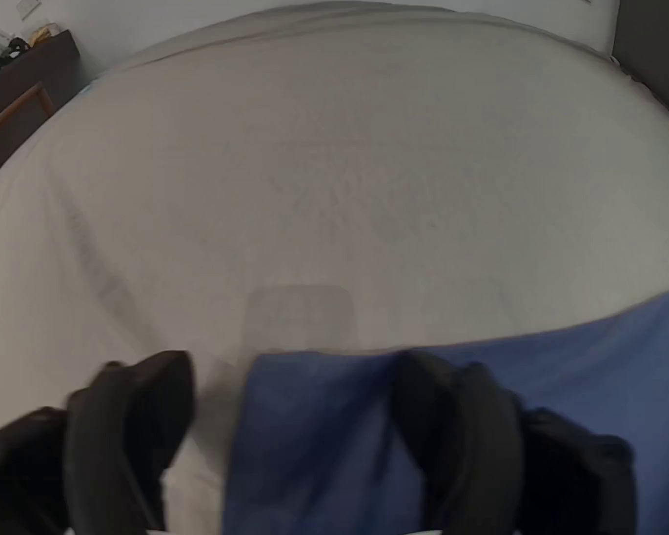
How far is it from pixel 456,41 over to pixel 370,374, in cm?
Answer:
53.7 cm.
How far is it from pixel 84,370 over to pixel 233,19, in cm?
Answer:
96.3 cm.
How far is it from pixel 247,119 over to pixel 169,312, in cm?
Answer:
18.7 cm.
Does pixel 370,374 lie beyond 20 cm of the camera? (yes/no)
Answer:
No.
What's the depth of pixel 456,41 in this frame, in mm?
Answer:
352 mm.
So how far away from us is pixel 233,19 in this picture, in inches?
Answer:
22.7 in.
